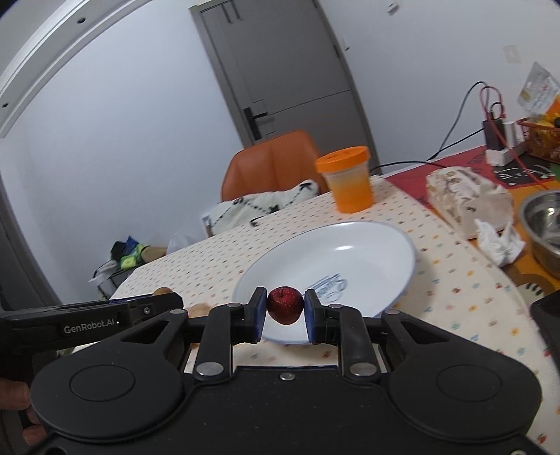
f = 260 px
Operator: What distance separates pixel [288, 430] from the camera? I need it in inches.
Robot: approx. 1.5 inches
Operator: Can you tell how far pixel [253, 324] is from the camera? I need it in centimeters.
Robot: approx. 9.7 centimeters
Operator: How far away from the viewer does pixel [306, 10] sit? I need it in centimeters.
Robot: approx. 135.3 centimeters
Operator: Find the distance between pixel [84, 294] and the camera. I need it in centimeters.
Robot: approx. 201.8 centimeters
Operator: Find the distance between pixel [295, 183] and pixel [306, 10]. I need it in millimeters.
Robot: approx. 1409 millimeters
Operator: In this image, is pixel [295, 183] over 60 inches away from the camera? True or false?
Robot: false
